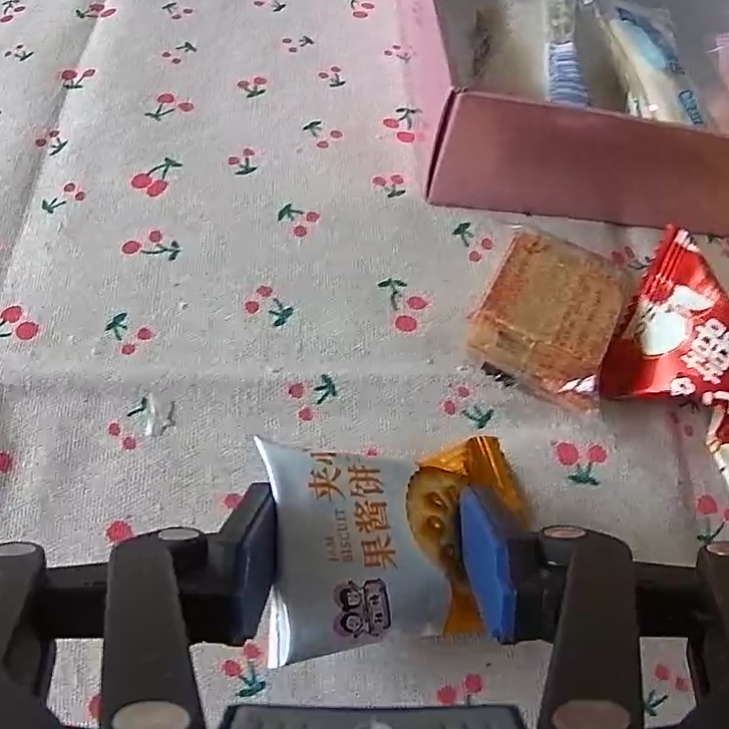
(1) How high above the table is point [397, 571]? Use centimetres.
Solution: 3cm
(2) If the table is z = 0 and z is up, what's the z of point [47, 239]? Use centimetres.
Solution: 0cm
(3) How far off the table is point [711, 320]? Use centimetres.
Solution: 3cm
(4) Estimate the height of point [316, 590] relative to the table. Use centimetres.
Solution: 3cm
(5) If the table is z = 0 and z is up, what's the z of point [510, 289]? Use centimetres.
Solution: 2cm
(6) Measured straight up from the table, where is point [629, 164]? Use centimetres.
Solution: 3cm
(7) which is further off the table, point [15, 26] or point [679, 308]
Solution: Point [679, 308]
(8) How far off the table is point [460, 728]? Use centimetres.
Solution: 10cm
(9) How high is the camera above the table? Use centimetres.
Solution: 17cm
